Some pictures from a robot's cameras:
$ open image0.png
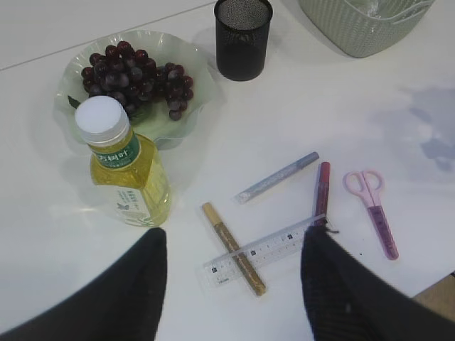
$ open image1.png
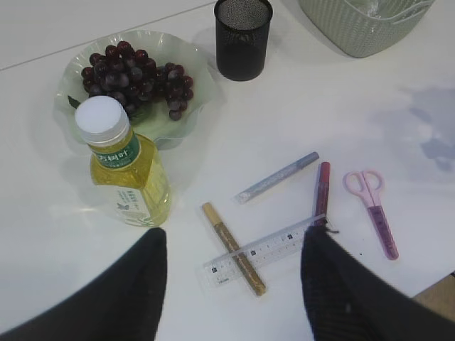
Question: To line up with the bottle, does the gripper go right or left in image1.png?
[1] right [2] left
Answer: [2]

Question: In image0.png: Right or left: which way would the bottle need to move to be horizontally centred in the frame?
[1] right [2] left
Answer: [1]

